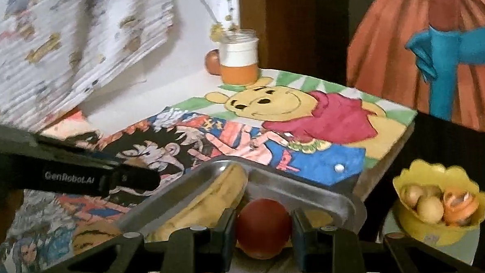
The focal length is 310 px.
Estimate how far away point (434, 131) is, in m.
0.69
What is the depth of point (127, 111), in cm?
54.1
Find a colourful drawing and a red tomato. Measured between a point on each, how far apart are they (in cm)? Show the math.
Colourful drawing: at (313, 118), depth ~ 47.2 cm
Red tomato: at (263, 221), depth ~ 13.6 cm
Offset across the image ~ 10.7 cm
Depth offset = 47.2 - 13.6 = 33.6 cm
Distance = sqrt(offset across the image**2 + depth offset**2) = sqrt(10.7**2 + 33.6**2) = 35.3 cm
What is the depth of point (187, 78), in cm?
67.3
